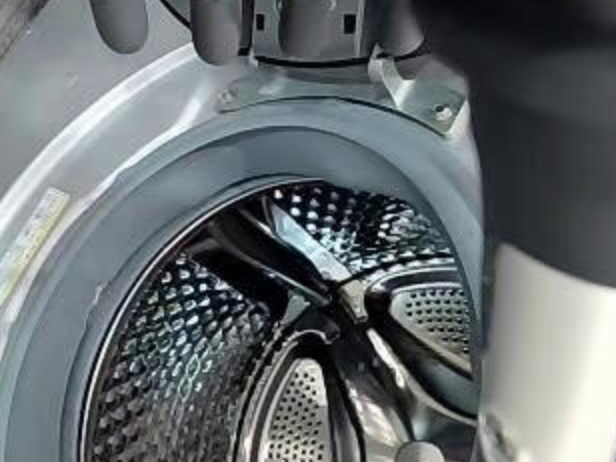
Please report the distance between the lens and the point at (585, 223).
6.5 cm
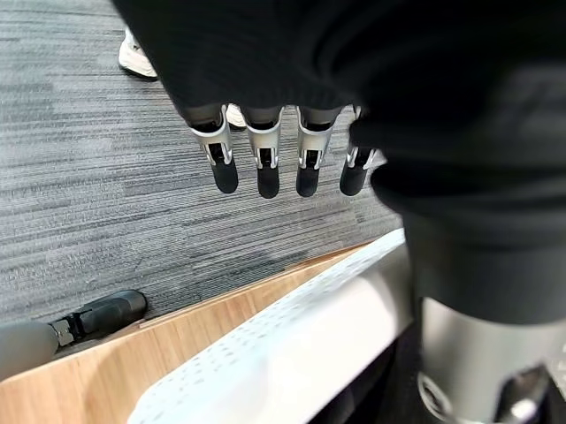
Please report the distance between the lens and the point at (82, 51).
59.1 cm
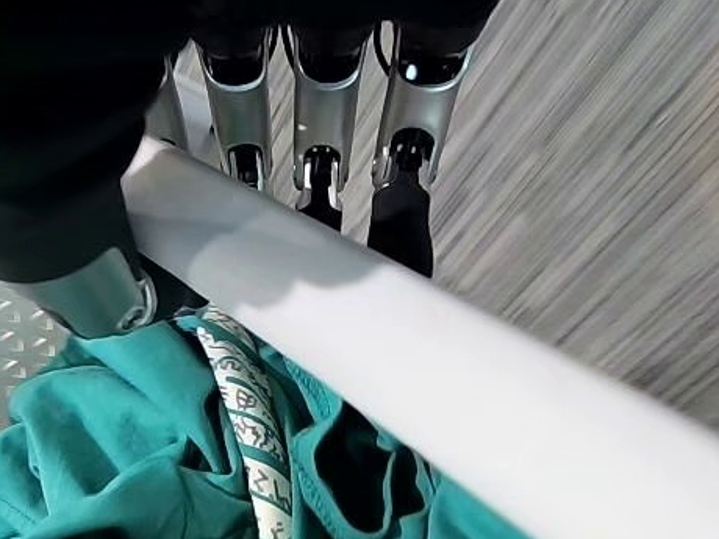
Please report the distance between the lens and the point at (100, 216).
6.3 cm
